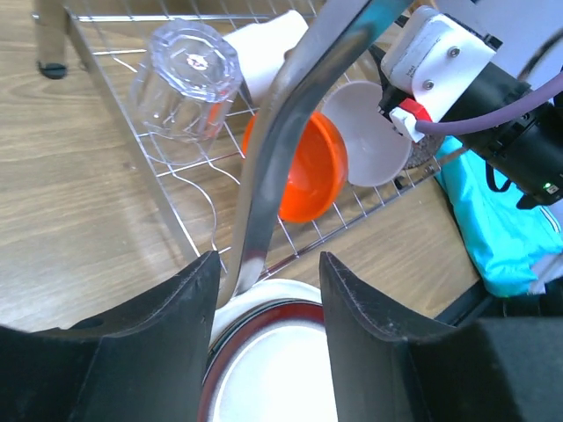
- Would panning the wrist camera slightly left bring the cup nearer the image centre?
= yes
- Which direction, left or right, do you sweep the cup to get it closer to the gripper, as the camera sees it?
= right
